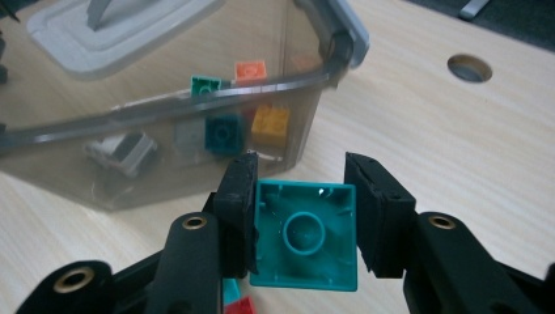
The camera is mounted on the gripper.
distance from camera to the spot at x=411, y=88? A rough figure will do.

32 centimetres

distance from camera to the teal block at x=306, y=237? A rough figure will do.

9 centimetres

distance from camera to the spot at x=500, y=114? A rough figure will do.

30 centimetres

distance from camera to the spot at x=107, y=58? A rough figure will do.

34 centimetres

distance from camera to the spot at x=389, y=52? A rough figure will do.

35 centimetres

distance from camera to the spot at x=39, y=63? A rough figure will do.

35 centimetres

